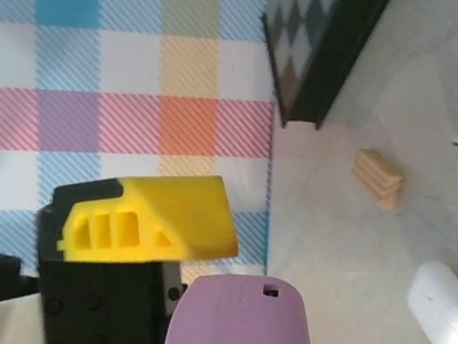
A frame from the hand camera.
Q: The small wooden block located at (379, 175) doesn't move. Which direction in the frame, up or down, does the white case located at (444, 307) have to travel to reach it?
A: up
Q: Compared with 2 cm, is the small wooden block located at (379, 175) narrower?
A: no
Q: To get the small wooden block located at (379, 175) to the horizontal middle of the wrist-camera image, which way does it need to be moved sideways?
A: left
